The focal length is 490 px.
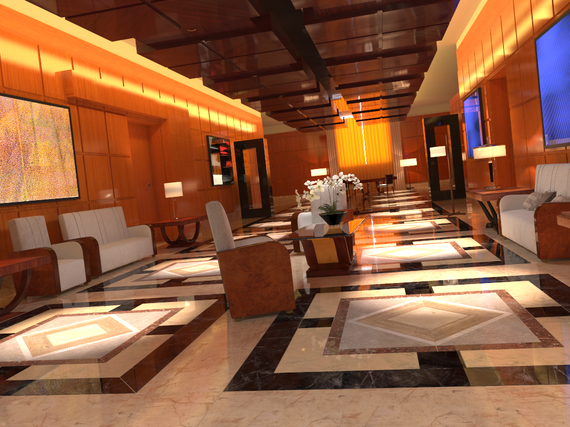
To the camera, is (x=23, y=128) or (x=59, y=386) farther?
(x=23, y=128)

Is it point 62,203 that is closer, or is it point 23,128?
point 23,128

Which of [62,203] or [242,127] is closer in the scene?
[62,203]

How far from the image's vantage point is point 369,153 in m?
26.3

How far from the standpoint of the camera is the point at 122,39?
22.6 feet

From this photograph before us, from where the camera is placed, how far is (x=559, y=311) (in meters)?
3.33

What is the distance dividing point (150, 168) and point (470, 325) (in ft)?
29.9

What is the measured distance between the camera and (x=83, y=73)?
8023 millimetres

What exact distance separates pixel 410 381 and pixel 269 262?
5.44 feet

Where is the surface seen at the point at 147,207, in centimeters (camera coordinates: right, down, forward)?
(-302, 30, 1081)

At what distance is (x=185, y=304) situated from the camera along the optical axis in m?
4.69

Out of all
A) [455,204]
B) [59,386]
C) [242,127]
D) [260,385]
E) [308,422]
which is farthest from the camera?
[242,127]

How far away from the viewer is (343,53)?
29.5 ft

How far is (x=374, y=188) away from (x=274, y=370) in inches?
947

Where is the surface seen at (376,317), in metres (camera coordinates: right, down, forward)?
(0.67, 0.91, 3.64)

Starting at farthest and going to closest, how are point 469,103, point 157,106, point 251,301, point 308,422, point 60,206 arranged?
point 469,103 > point 157,106 > point 60,206 > point 251,301 > point 308,422

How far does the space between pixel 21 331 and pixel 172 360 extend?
200 centimetres

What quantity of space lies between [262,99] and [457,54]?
5.20 metres

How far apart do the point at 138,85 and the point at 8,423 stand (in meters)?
8.57

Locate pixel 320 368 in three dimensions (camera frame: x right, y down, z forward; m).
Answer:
(0.20, 0.99, 2.78)

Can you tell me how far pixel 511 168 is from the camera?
31.9ft

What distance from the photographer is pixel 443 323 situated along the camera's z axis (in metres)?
3.34

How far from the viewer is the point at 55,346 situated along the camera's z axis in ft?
12.4
